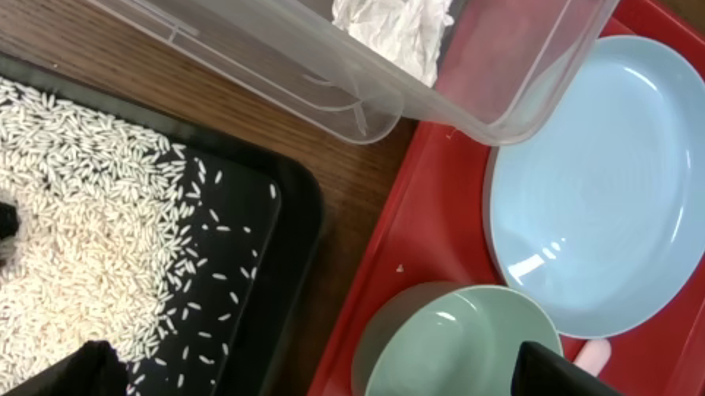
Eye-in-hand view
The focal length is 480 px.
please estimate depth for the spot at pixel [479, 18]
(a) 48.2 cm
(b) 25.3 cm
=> (b)
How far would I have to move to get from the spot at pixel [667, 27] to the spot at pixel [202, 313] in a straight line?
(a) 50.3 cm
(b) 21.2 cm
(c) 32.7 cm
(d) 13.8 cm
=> (c)
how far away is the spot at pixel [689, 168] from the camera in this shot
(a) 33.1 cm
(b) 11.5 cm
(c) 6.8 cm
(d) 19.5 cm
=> (a)
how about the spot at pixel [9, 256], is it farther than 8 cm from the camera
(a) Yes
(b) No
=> (a)
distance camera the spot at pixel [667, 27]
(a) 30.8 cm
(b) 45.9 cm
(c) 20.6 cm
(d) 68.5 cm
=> (a)
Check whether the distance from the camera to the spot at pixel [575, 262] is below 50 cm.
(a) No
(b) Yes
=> (b)
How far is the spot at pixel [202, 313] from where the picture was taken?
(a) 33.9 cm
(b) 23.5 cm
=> (b)
